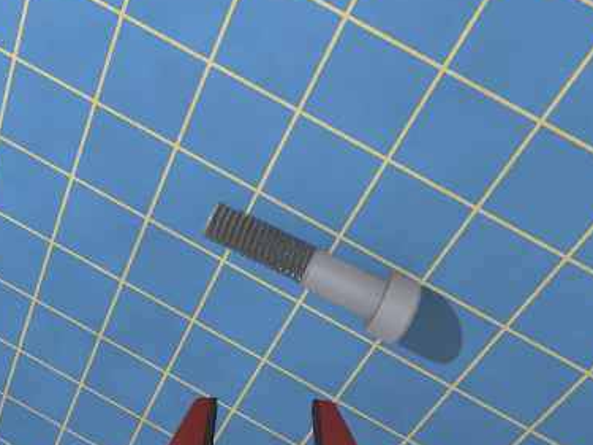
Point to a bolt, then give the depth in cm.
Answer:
(321, 273), 23.6 cm

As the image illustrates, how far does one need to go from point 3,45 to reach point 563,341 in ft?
0.78

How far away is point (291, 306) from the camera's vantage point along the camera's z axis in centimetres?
26.8

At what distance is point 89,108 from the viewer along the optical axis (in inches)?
9.85

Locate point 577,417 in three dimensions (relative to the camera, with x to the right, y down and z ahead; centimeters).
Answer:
(10.9, 7.6, 26.0)

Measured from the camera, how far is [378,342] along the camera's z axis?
0.873ft

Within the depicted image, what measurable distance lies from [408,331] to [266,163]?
0.284ft

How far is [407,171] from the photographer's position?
23.3cm

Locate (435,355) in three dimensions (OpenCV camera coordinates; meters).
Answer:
(0.055, 0.053, 0.263)

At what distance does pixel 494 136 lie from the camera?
0.22 meters

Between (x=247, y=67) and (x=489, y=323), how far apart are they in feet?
0.43

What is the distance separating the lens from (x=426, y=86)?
220 millimetres

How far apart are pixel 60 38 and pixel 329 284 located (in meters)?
0.13

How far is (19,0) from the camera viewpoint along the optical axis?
23.8cm

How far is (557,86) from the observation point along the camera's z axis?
0.21 meters
